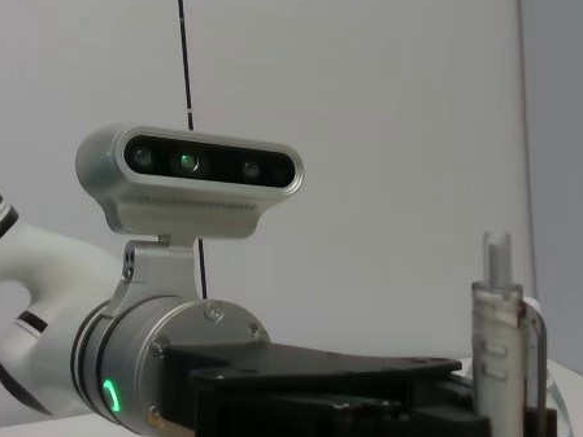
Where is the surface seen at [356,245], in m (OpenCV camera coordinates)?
(0.068, 0.029, 0.824)

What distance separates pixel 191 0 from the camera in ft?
2.514

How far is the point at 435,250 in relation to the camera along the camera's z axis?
0.840 meters

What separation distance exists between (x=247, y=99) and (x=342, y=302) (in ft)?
0.773

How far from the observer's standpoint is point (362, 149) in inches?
31.92

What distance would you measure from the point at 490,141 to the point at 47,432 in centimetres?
52.4

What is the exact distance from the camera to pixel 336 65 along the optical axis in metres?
0.796

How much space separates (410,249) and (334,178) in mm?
114

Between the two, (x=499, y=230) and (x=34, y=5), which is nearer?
(x=34, y=5)

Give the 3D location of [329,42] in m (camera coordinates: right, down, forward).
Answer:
(0.038, -0.180, 0.792)

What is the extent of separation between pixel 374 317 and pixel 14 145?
0.401m

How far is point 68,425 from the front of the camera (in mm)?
748

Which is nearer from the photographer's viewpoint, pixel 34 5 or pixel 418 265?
pixel 34 5

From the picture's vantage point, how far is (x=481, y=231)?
84.4 cm

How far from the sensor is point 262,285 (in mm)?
816

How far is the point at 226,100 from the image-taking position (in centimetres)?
78.3
